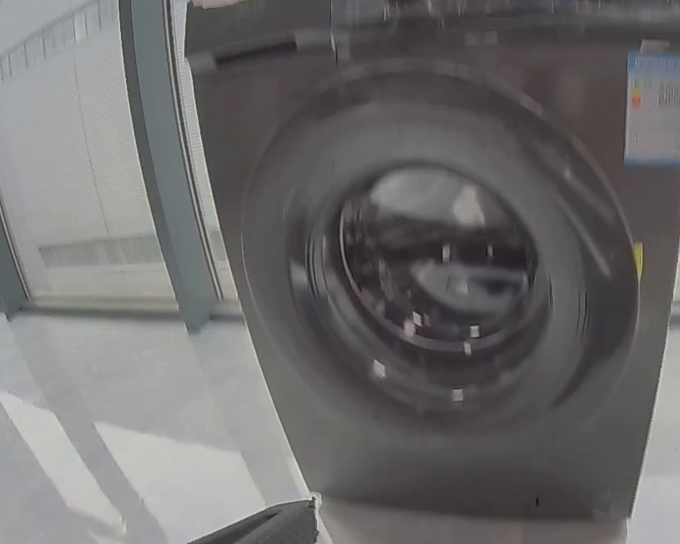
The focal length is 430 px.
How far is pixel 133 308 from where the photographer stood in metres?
1.911

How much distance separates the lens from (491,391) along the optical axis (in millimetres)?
540

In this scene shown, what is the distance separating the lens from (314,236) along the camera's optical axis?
567mm

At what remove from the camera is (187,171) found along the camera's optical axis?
61.87 inches

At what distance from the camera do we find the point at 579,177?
1.291 ft

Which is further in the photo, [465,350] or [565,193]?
[465,350]

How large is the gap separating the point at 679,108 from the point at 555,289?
0.245 m

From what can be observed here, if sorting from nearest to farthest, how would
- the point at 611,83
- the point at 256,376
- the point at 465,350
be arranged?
the point at 611,83 < the point at 465,350 < the point at 256,376

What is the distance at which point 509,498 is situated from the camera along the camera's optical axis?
60.4cm

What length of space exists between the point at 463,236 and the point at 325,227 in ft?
0.565

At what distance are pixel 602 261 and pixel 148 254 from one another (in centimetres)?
176.0

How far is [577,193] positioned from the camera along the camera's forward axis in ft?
1.317

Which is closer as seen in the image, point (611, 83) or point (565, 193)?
point (611, 83)

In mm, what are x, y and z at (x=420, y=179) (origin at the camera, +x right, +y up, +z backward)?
(87, 106, -487)

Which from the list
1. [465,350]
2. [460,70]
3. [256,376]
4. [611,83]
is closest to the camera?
[611,83]

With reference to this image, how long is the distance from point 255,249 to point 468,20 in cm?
38.7

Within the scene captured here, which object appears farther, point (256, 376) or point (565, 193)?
point (256, 376)

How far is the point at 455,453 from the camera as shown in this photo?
1.987 ft

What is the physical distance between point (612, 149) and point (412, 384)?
400 millimetres

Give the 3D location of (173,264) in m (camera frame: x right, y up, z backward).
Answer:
(-0.583, 0.029, -1.567)

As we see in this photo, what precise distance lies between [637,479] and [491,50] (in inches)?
24.53

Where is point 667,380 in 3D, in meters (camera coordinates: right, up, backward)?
(0.772, -0.274, -0.821)

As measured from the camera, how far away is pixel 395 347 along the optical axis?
0.596m
